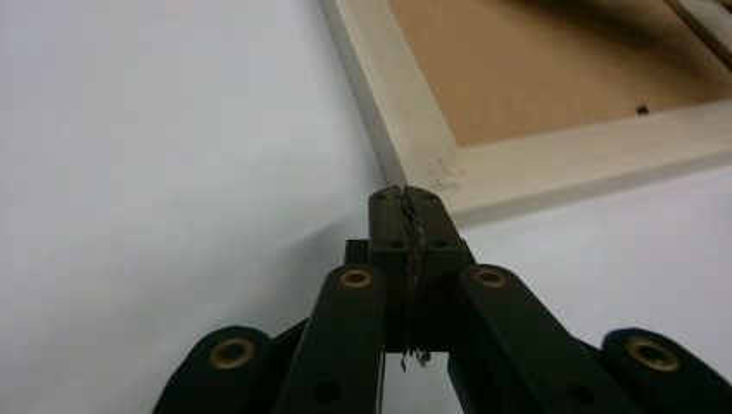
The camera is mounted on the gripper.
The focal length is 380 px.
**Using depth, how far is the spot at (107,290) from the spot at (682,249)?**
22.7 cm

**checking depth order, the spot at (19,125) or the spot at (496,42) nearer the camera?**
the spot at (19,125)

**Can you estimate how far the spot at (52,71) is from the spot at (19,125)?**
2.9 cm

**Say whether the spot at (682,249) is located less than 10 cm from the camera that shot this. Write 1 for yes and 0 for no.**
0

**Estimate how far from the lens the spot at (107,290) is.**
12.3 cm

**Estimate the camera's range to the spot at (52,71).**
15.9 cm

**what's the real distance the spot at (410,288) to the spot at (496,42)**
17.3 cm

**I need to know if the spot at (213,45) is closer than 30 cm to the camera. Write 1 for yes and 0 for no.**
1

